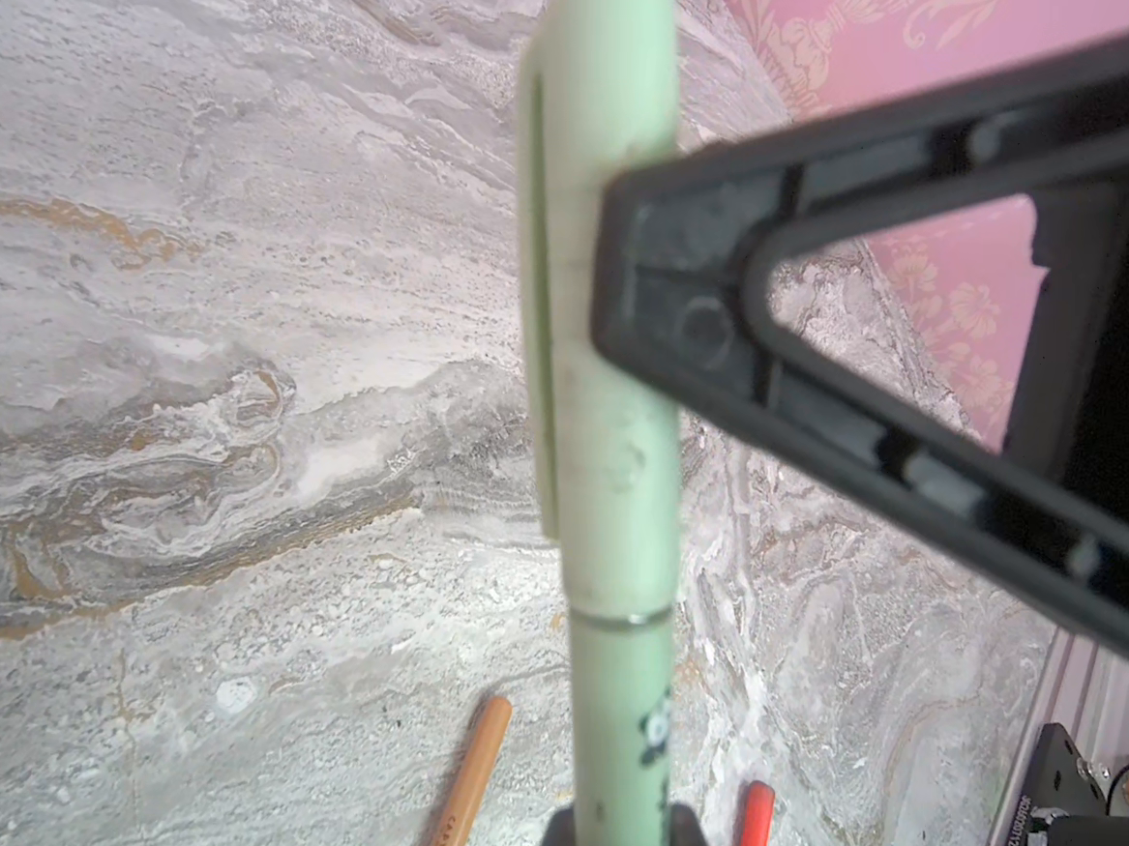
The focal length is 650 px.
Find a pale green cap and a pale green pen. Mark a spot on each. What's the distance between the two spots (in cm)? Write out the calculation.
Pale green cap: pixel (575, 300), depth ≈ 5.9 cm
Pale green pen: pixel (623, 732), depth ≈ 6.8 cm
Difference across the image ≈ 4.0 cm
Depth difference = 6.8 − 5.9 = 0.9 cm
Total distance = √(difference across the image² + depth difference²) = √(4.0² + 0.9²) = 4.1 cm
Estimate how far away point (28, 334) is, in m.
0.207
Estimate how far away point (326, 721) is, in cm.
21.9
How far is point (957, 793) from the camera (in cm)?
39.8
